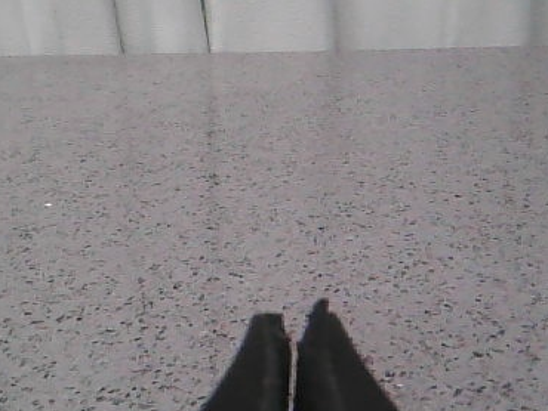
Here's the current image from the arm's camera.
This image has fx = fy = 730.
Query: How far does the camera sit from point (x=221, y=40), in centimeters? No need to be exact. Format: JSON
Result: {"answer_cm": 59}
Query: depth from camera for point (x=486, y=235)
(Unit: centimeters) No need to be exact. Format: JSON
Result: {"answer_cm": 32}
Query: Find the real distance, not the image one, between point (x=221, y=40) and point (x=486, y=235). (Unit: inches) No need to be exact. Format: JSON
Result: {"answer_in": 13}
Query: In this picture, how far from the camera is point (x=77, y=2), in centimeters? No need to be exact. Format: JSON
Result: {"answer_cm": 58}
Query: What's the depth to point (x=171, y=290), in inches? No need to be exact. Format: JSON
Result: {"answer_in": 11}
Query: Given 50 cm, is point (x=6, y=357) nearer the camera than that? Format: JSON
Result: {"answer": true}
